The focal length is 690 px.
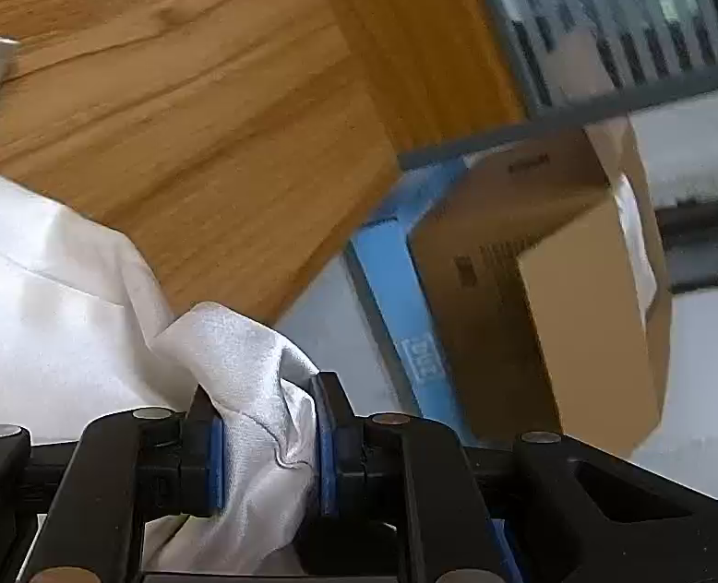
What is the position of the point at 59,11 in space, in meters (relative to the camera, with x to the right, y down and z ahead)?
(-0.149, -0.139, 0.302)

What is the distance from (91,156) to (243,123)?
0.401ft

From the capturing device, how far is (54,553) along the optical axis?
0.065 meters

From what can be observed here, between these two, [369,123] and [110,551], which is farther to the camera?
[369,123]

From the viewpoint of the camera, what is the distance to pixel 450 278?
67.9 cm

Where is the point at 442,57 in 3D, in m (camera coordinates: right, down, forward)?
(0.068, -0.180, 0.515)

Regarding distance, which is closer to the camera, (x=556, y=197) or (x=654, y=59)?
(x=654, y=59)

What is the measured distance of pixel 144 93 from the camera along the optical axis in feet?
1.140

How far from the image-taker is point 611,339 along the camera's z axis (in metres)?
0.606

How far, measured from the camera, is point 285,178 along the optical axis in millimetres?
444

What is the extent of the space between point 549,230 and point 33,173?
44.8cm

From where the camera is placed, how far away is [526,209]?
62.7 centimetres

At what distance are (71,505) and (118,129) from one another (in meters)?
0.291

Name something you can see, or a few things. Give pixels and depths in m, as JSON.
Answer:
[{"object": "cardboard box", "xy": [556, 298], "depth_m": 0.569}]

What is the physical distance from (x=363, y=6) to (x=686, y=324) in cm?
63.6

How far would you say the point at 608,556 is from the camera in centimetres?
7.0

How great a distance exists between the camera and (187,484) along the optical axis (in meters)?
0.096

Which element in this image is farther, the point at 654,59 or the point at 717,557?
the point at 654,59
